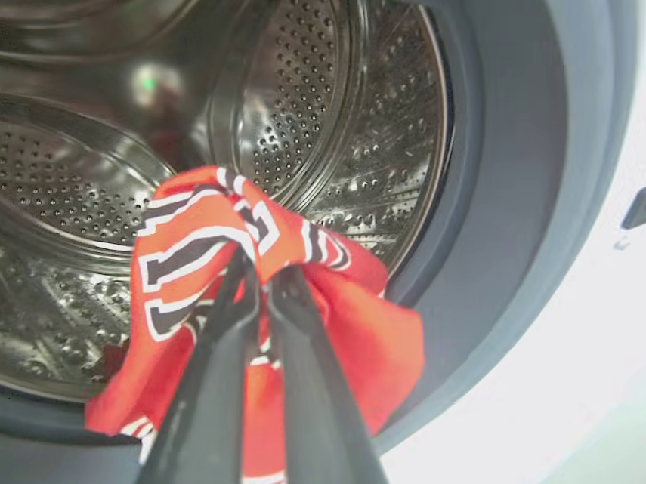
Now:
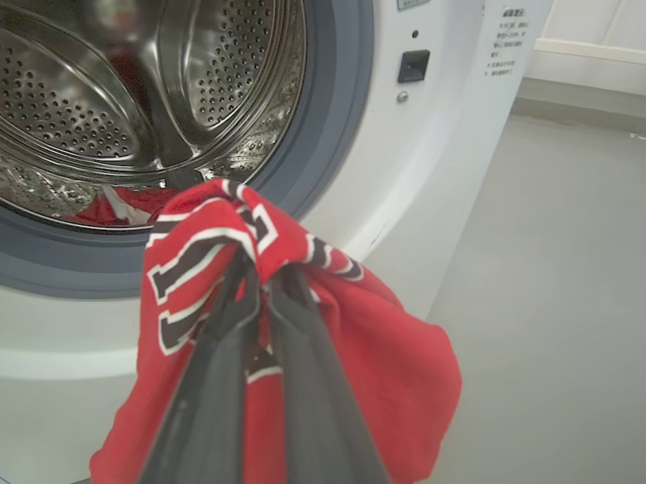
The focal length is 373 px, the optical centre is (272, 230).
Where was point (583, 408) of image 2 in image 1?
out of view
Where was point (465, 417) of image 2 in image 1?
out of view
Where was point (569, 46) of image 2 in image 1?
hidden
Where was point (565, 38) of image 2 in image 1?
hidden
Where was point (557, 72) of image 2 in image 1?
hidden
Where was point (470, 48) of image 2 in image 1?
out of view
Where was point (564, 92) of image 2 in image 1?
hidden
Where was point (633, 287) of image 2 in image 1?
out of view
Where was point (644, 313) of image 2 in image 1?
out of view
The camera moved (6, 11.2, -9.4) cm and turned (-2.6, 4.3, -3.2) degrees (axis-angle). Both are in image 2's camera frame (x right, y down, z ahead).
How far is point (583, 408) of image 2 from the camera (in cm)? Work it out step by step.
Same point in image 1: out of view, so can't triangulate
Depth by eye: about 53.9 cm
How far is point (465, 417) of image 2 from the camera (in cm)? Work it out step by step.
Same point in image 1: out of view, so can't triangulate
Depth by eye: about 53.9 cm
